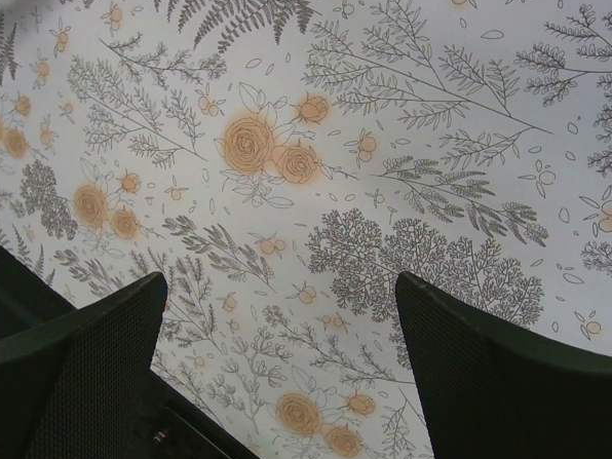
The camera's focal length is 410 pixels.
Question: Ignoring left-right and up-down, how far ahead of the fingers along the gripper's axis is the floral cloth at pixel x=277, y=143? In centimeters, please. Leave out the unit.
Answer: 15.2

